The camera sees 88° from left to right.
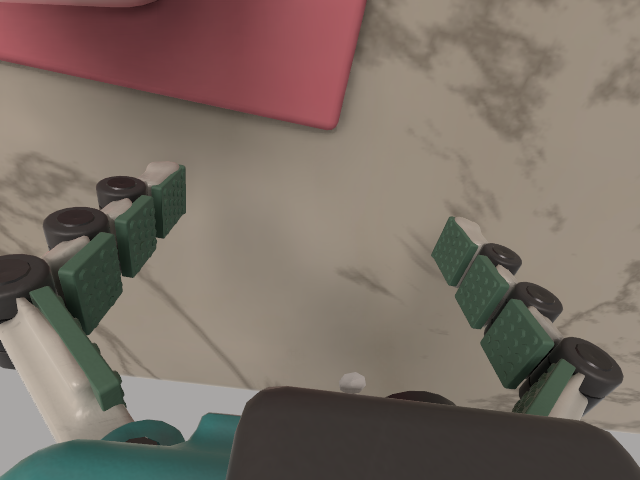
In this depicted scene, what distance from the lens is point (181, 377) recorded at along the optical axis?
29.5 centimetres

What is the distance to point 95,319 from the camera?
8.8 cm

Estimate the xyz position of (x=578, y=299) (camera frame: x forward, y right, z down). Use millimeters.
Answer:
(248, 194, 45)

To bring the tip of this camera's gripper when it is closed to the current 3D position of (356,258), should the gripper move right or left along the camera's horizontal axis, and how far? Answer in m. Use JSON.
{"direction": "right", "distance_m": 0.026}

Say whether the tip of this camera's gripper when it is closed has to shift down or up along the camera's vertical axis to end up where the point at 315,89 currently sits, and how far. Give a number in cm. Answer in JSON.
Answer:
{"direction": "up", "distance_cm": 6.2}

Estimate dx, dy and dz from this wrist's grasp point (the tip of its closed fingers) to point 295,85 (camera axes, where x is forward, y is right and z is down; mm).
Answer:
(12, -11, -63)

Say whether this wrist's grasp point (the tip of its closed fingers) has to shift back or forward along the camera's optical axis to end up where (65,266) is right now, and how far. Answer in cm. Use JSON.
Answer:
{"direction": "back", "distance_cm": 7.2}

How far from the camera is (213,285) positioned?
0.24m

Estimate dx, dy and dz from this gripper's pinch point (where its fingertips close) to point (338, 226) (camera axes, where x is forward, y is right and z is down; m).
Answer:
(0.062, 0.012, 0.003)

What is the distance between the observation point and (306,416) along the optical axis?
0.02 metres

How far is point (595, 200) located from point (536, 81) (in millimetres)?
90

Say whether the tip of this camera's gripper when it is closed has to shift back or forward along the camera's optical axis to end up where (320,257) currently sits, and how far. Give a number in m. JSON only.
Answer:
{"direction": "forward", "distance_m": 0.075}

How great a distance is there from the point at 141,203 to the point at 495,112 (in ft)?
0.57

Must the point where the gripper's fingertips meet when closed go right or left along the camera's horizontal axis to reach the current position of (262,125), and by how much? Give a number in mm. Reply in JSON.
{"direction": "left", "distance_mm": 30}

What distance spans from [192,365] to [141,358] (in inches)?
1.66

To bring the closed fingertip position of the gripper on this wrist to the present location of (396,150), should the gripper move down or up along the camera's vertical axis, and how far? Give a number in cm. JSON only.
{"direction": "up", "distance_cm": 3.8}

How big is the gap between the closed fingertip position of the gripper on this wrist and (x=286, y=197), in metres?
0.06

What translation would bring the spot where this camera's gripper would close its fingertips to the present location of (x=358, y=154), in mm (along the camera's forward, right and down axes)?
(37, 22, -36)

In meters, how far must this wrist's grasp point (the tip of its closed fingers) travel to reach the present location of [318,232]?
0.07

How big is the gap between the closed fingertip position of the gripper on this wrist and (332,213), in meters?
0.06
